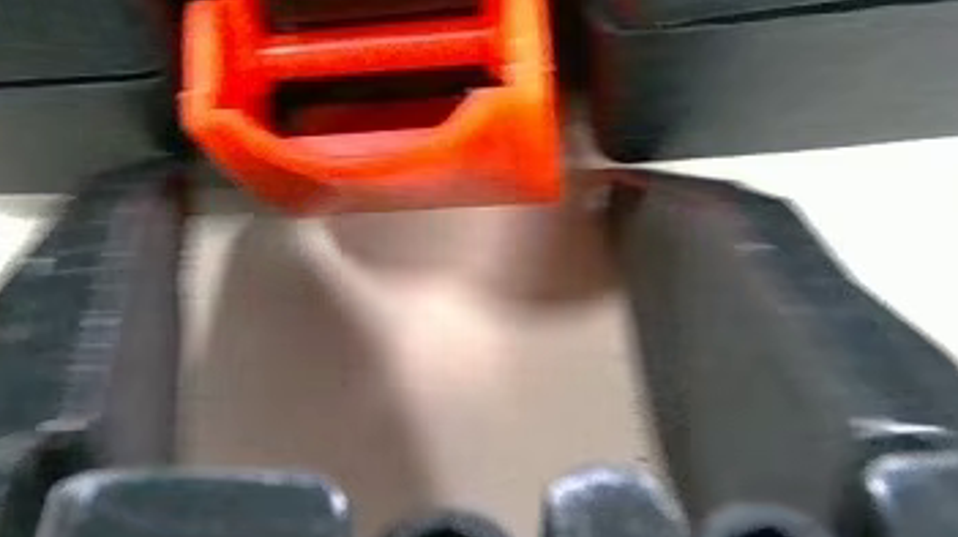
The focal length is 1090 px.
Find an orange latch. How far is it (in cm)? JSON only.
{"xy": [380, 126], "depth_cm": 9.6}
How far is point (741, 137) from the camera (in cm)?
10.0
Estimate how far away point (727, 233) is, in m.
0.09
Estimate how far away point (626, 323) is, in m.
0.10
